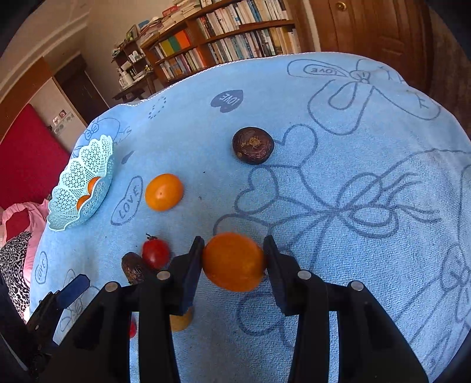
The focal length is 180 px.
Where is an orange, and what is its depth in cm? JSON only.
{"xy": [232, 259], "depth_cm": 9.9}
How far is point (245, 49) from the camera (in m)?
1.010
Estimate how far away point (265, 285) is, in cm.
11.9
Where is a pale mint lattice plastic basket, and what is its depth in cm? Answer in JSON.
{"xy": [95, 160], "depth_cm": 31.6}
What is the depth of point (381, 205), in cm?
11.6
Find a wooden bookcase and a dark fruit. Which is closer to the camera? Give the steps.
Wooden bookcase: pixel (200, 41), depth ≈ 105.3 cm
Dark fruit: pixel (252, 145), depth ≈ 17.7 cm
Compare the depths: 17.7 < 105.3
Closer: dark fruit
